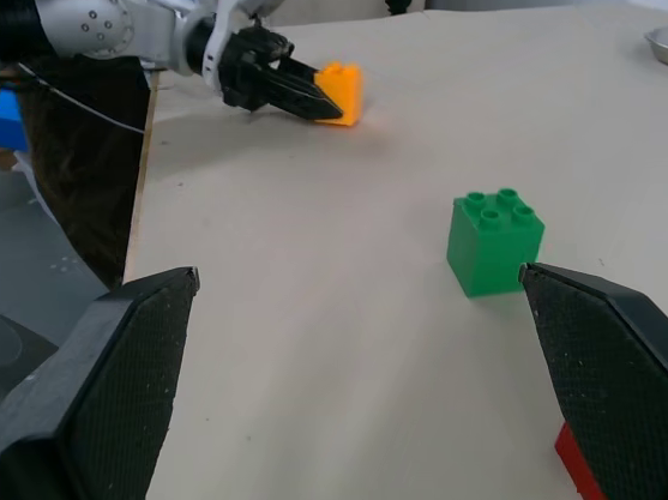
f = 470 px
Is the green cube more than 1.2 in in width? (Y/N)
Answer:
Y
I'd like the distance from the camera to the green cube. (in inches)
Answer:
About 8 in
